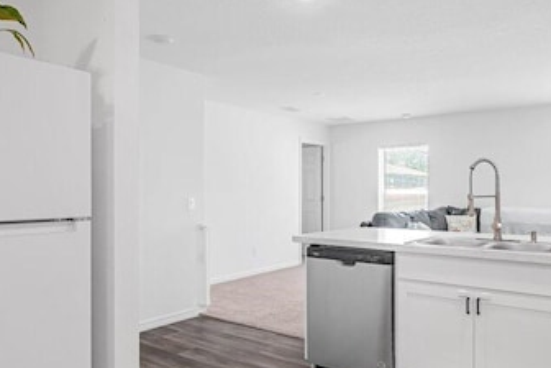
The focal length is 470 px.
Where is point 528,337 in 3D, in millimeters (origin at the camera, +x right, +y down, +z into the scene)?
(1260, 761, 2264)

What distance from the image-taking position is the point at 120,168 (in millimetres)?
2060

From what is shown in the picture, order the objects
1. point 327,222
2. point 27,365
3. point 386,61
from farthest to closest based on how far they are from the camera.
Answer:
point 327,222
point 386,61
point 27,365

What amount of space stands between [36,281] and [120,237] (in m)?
0.45

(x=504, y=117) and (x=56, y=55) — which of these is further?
(x=504, y=117)

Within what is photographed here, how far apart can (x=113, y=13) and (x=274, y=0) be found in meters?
1.19

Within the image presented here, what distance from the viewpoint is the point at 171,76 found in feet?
14.8

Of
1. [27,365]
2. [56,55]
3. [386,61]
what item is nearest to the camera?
[27,365]

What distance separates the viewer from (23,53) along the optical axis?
93.7 inches

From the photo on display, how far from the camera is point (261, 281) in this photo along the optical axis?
20.9ft

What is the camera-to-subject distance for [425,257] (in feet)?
8.65

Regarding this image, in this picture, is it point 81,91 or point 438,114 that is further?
point 438,114

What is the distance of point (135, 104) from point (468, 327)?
2027 mm

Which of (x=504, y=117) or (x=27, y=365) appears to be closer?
(x=27, y=365)

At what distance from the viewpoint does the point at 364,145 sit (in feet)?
27.1

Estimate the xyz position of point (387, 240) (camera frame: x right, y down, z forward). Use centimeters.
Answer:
(71, 36, 293)

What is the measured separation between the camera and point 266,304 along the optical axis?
200 inches

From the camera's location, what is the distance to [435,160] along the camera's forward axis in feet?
24.7

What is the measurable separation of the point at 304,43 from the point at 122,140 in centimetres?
215

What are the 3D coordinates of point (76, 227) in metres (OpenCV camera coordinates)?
(-0.73, 0.16, 1.77)

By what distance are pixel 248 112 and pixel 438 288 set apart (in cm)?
473

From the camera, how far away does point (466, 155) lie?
7189mm

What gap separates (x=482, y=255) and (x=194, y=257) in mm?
2976
